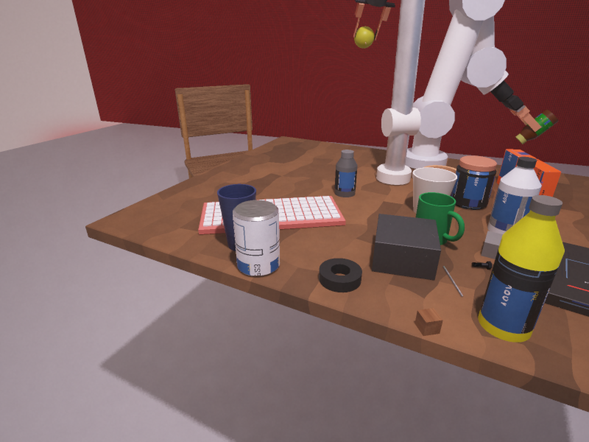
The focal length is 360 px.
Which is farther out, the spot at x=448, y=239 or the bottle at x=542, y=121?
the bottle at x=542, y=121

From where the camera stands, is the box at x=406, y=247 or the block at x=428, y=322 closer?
the block

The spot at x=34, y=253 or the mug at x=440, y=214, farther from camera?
the spot at x=34, y=253

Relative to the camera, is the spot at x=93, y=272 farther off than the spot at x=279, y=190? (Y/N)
Y

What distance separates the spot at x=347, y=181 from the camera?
about 87.9cm

